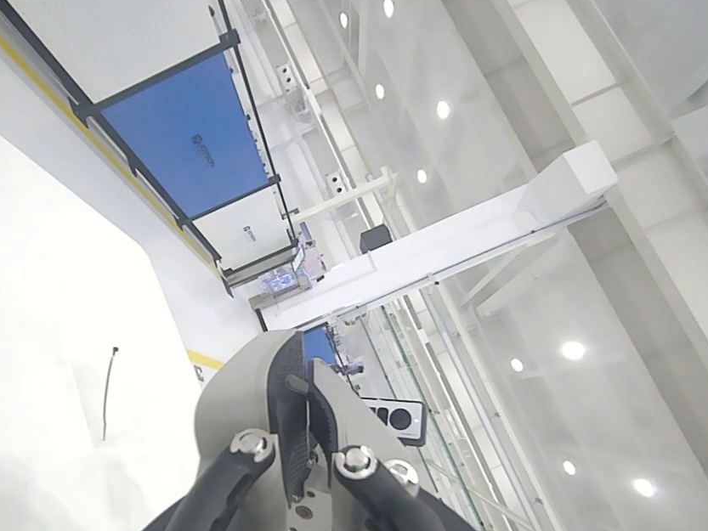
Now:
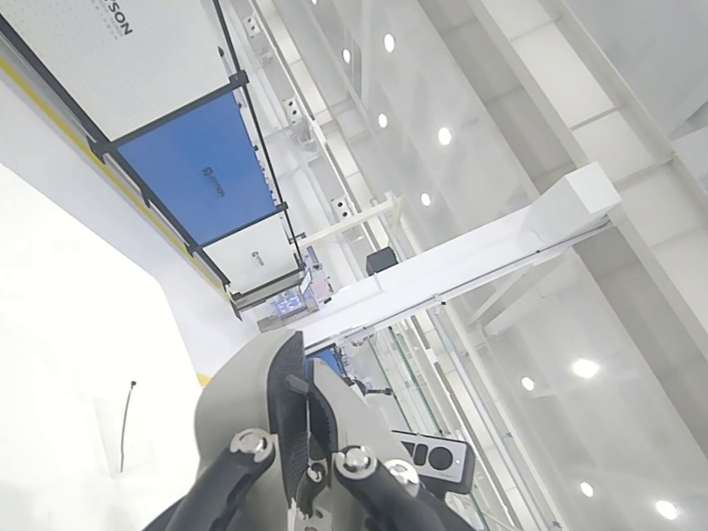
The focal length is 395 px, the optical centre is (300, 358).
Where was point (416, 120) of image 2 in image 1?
[415, 91]
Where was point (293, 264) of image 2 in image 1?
[286, 240]
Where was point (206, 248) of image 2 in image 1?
[196, 221]
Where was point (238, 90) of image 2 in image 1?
[229, 52]
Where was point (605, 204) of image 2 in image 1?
[602, 184]
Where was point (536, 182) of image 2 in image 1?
[534, 160]
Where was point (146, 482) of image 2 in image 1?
[131, 454]
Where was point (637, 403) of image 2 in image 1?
[622, 384]
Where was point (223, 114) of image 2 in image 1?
[214, 78]
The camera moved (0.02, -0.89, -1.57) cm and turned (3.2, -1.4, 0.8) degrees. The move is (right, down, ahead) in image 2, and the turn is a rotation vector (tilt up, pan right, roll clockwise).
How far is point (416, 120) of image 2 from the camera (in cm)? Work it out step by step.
Match in image 1: (415, 91)
Lens distortion: small
With the camera's turn undone = (415, 91) rotated by (-3.2, 1.4, -0.8) degrees = (418, 119)
Shift in x = 418 - 416 = 2 px, too small to triangulate
Depth by eye ~ 388.5 cm
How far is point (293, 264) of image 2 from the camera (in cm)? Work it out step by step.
Match in image 1: (286, 240)
Lens distortion: small
With the camera's turn undone = (286, 240) rotated by (-3.2, 1.4, -0.8) degrees = (294, 264)
Shift in x = 294 - 293 = 1 px, too small to triangulate
Depth by eye ~ 398.3 cm
